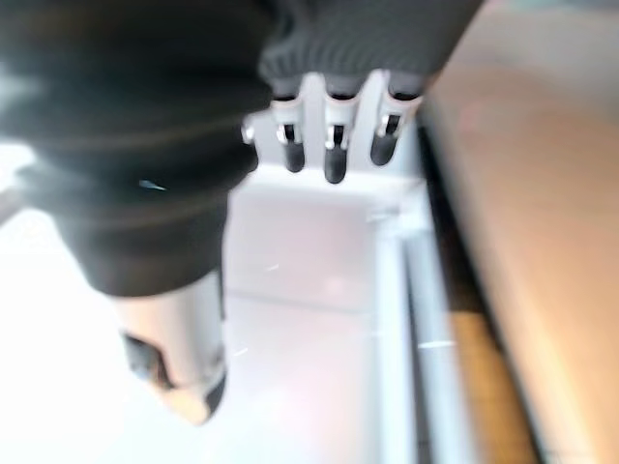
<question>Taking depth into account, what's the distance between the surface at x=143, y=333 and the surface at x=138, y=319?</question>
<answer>approx. 0.6cm</answer>
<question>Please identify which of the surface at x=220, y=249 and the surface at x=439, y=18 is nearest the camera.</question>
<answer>the surface at x=439, y=18</answer>
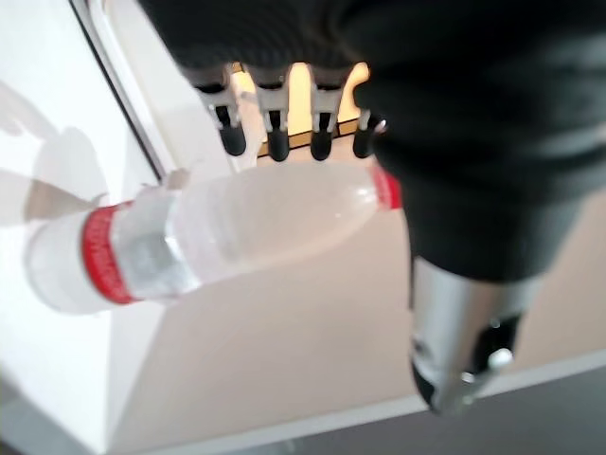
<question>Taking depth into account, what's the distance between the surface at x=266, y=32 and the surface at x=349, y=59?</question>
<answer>approx. 2.0cm</answer>
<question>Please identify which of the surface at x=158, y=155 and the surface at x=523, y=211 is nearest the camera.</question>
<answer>the surface at x=523, y=211</answer>
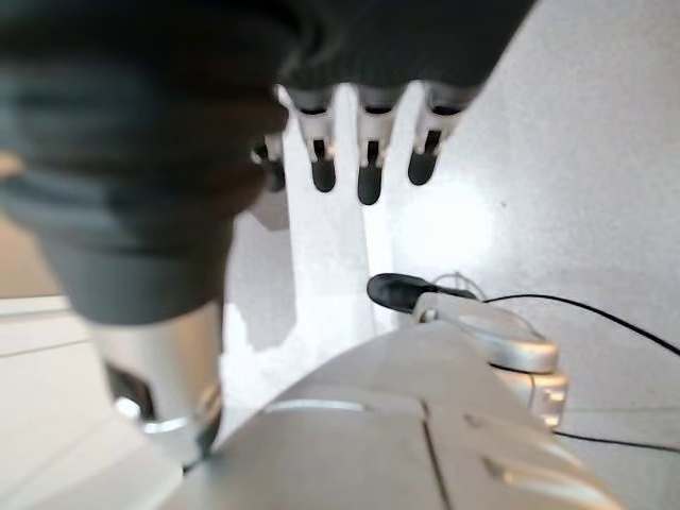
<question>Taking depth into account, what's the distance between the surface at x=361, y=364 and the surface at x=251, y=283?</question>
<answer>approx. 58.4cm</answer>
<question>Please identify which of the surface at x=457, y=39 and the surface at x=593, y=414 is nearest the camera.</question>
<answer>the surface at x=457, y=39</answer>
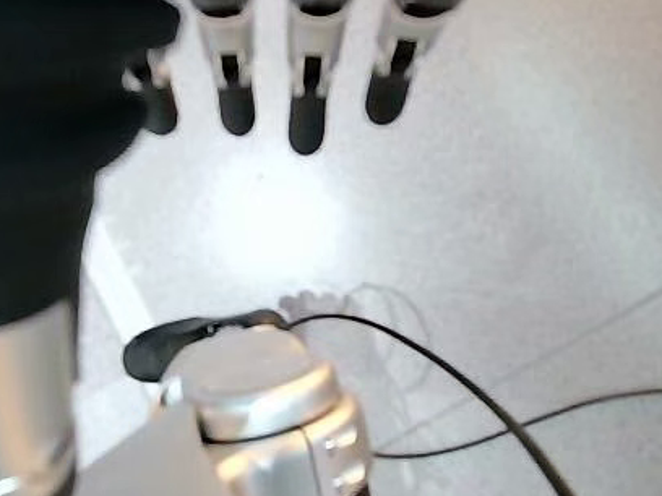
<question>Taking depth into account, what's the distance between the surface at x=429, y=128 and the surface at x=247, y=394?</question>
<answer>approx. 47.6cm</answer>
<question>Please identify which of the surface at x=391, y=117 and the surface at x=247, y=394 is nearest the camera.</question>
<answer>the surface at x=391, y=117</answer>
